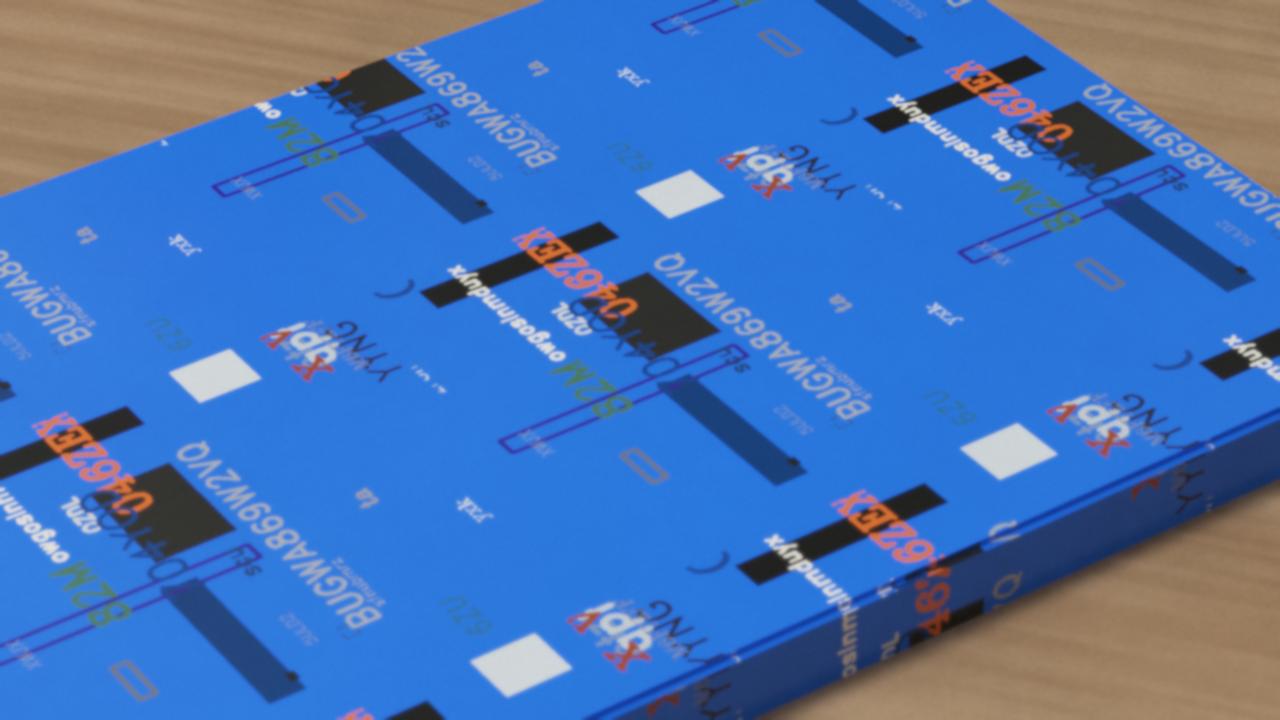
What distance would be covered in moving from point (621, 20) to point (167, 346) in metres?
0.101

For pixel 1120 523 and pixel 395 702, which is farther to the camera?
pixel 1120 523

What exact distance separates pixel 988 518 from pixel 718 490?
3.4 cm

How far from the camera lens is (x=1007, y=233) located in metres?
0.623

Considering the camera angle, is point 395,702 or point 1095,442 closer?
point 395,702

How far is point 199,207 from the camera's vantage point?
0.633 m

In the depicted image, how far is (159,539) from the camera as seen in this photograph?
571 millimetres

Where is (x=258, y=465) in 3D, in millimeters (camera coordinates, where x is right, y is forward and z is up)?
(-48, 584, -13)

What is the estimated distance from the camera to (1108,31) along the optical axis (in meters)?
0.687

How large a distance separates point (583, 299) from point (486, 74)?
0.195ft

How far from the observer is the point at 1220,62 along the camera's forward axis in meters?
0.679

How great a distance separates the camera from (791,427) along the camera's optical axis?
0.588 metres

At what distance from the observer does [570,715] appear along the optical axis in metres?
0.542

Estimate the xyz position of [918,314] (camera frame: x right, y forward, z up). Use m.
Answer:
(0.037, 0.608, 0.006)

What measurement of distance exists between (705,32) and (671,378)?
8.7 cm

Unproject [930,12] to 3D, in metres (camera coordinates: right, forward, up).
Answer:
(0.042, 0.671, 0.051)

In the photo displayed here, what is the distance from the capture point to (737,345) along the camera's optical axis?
1.978ft

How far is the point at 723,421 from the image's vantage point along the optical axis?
58.9 cm

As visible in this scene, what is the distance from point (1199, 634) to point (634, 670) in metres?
0.073

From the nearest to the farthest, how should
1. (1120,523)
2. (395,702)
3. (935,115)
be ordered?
1. (395,702)
2. (1120,523)
3. (935,115)

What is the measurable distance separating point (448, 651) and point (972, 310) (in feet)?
0.318

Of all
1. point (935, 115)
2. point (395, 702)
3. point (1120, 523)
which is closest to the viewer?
point (395, 702)
